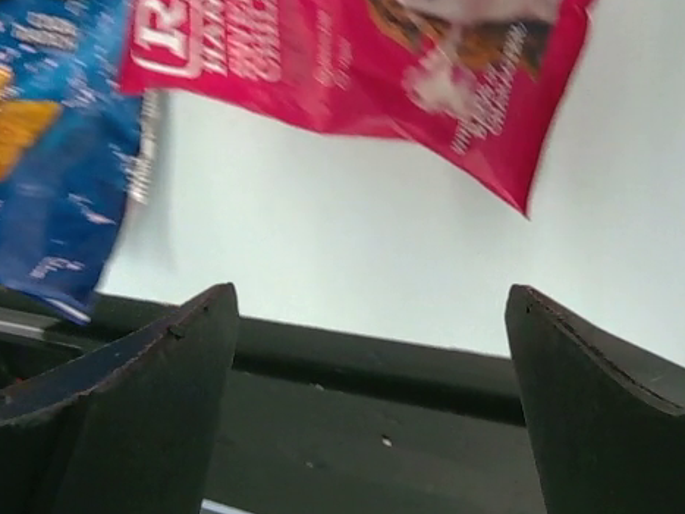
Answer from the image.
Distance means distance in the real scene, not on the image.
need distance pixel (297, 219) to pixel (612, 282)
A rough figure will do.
~189 mm
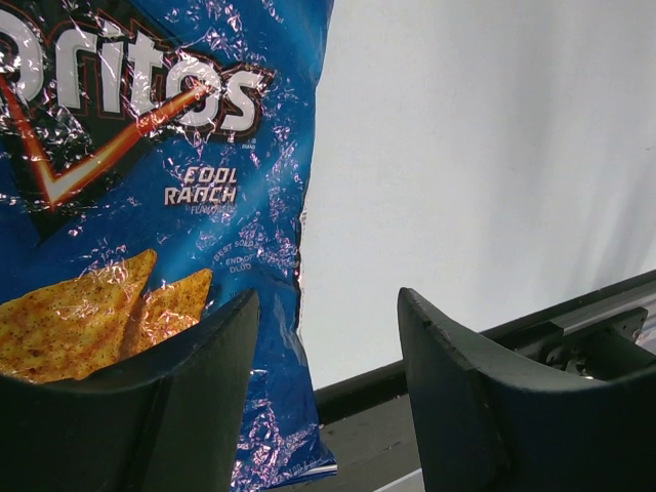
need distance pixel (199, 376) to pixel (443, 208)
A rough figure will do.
~251 mm
